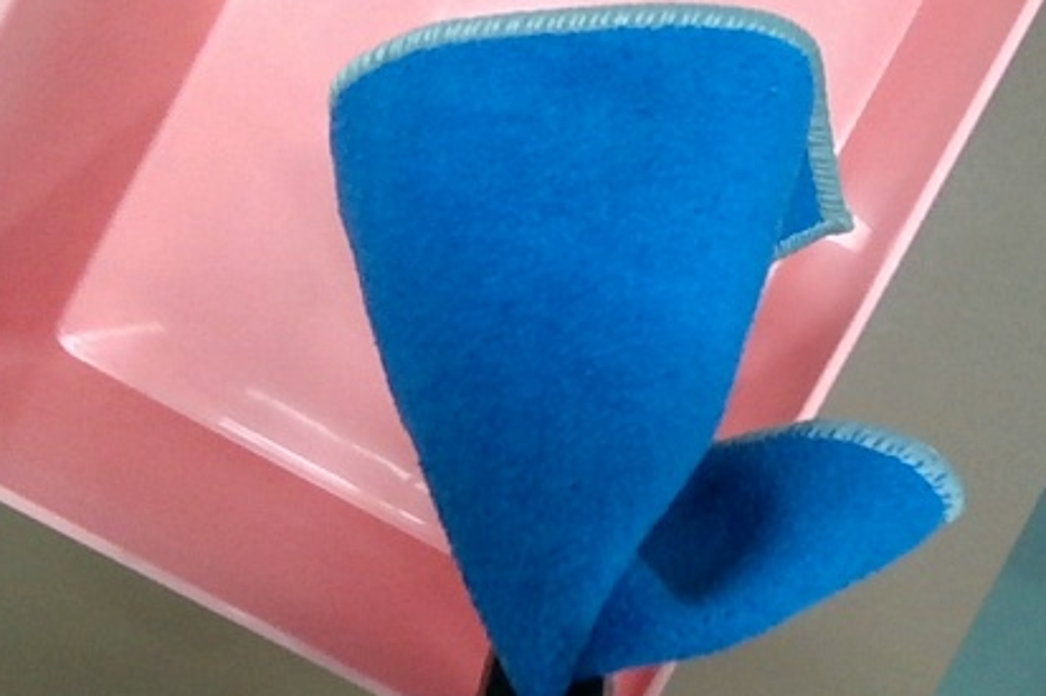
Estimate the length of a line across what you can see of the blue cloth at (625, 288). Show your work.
Physical size ≈ 9.4 cm
Opposite edges: (538, 13), (737, 638)
Apparent size = √((737 − 538)² + (638 − 13)²) = 656 px
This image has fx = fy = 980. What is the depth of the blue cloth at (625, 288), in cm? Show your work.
Distance from the camera = focal length × physical size / apparent size = 980 × 9.4 / 656 = 14.0 cm
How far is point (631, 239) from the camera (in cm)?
13.6
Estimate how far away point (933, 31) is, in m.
0.332
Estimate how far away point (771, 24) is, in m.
0.153
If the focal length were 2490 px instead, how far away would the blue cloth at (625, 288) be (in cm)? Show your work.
Distance from the camera = focal length × physical size / apparent size = 2490 × 9.4 / 656 = 35.7 cm
